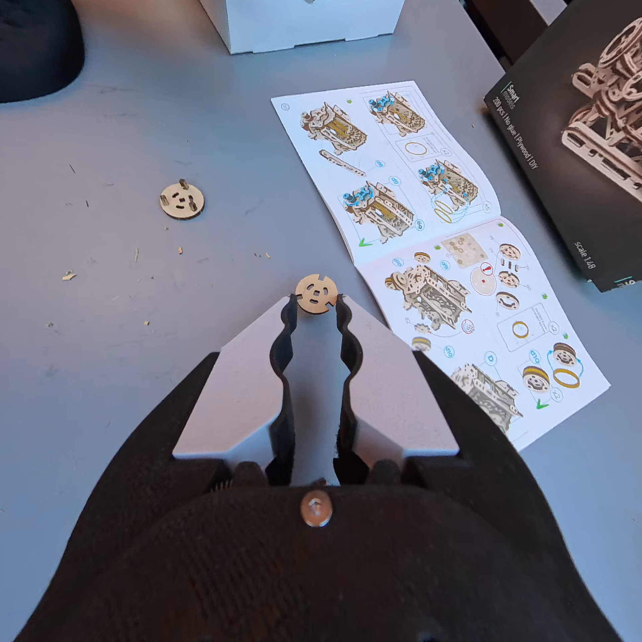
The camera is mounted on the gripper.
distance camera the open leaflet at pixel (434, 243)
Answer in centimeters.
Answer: 20.3 cm
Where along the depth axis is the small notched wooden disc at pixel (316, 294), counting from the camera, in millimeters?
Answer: 160 mm
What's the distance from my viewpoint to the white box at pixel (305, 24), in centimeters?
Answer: 22.3 cm
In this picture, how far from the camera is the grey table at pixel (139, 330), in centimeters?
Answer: 14.9 cm
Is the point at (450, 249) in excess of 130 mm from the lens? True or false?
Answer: true
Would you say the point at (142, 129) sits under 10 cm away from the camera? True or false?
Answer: false
